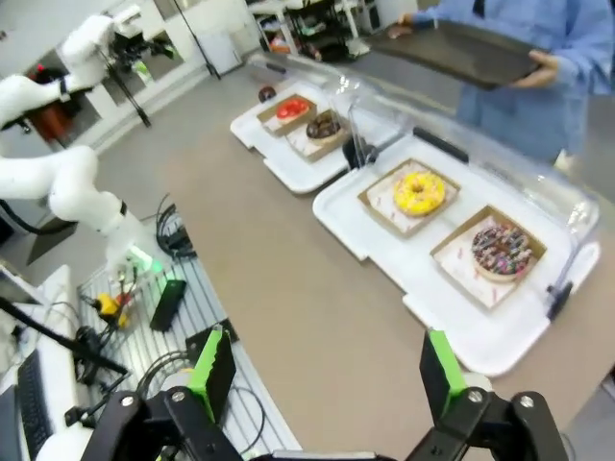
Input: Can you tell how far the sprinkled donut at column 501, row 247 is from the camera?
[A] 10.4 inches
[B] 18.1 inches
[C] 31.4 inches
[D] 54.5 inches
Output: [B] 18.1 inches
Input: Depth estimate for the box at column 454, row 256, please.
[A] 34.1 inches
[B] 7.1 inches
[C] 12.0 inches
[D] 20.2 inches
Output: [D] 20.2 inches
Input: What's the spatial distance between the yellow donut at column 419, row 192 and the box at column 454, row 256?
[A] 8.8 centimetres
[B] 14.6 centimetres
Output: [B] 14.6 centimetres
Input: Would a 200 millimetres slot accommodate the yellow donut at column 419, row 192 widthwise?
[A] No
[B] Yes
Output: [B] Yes
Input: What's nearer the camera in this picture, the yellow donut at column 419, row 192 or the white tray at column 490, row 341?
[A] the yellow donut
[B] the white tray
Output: [B] the white tray
